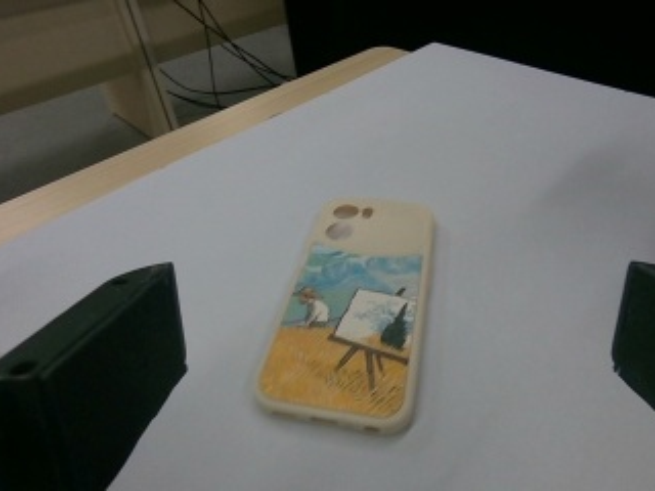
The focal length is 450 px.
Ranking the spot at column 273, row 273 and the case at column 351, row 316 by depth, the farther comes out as the spot at column 273, row 273.
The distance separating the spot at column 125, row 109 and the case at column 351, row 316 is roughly 193.7 cm.
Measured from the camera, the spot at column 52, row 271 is 32.6 cm away.
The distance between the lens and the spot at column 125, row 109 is 189.4 cm.
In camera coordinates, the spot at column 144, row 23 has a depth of 147.7 cm.
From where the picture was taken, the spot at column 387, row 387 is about 22.0 cm away.
